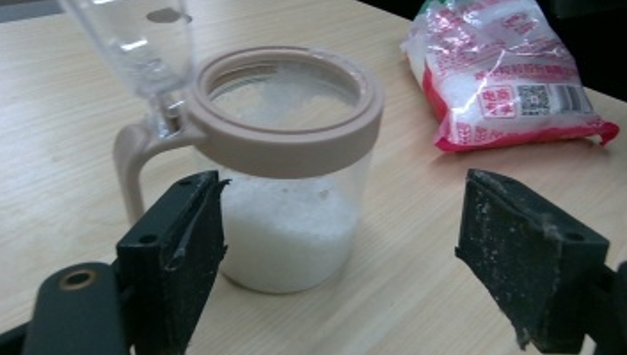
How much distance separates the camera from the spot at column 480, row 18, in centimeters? Looks like 33.0 cm.
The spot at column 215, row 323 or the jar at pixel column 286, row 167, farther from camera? The spot at column 215, row 323, I'd say.
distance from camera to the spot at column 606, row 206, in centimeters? It's 25.2 cm away.
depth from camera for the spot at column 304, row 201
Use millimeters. It's 145 mm away.
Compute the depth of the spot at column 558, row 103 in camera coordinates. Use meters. Looks like 0.266 m.
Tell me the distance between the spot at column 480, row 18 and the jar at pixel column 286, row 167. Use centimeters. Just about 28.7 cm.
